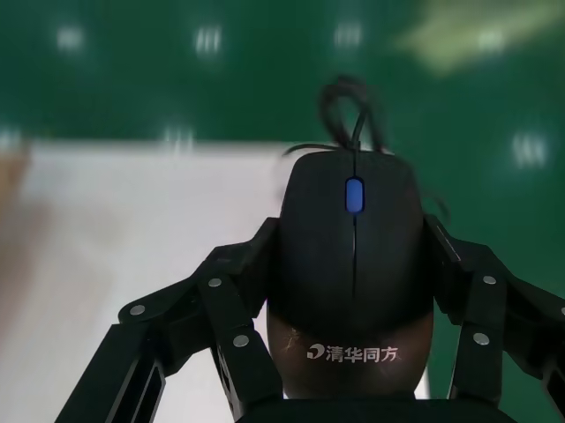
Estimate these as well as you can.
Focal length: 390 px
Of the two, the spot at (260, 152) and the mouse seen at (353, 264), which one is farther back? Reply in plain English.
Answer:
The spot at (260, 152) is further.
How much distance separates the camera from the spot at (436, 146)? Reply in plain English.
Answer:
I'd estimate 38.3 centimeters.
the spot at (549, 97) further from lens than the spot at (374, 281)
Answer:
yes
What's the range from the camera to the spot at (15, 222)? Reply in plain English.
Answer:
Roughly 39.5 centimeters.
